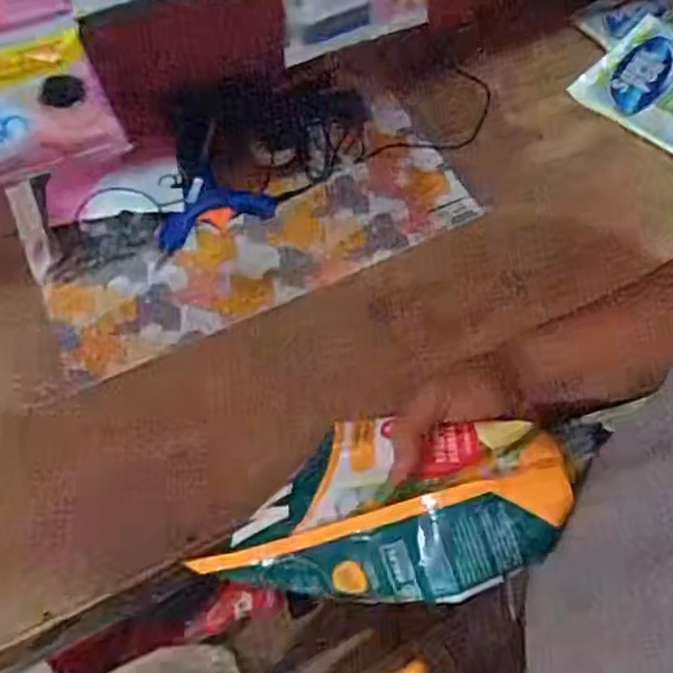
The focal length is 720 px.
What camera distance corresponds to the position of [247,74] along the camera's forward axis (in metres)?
0.82

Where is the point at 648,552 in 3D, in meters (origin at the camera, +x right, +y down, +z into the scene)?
(0.141, 0.096, 0.324)

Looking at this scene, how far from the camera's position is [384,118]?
902 millimetres

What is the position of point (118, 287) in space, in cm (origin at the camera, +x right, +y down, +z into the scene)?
(-23.8, -5.6, 82.0)

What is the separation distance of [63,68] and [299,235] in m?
0.42

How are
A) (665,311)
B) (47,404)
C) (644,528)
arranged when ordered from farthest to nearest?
1. (47,404)
2. (665,311)
3. (644,528)

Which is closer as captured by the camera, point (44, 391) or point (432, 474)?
point (432, 474)

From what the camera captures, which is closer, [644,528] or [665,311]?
[644,528]

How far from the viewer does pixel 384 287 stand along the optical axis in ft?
2.56

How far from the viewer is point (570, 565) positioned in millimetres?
388

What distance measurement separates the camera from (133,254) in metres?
0.82

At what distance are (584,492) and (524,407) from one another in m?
0.10

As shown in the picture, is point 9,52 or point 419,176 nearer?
point 9,52

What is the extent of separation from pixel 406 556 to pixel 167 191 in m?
0.54

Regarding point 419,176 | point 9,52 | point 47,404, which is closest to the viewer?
point 9,52

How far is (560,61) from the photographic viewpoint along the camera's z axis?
93.0 cm

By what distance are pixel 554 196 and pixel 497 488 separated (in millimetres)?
525

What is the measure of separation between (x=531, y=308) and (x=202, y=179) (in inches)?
15.47

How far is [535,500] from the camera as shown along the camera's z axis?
1.319 feet

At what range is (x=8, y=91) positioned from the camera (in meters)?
0.42

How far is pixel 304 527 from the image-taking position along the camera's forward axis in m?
0.44

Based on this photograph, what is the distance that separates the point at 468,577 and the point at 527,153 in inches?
23.67

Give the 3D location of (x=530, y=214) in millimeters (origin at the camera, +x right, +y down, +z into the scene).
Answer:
(227, -142, 818)
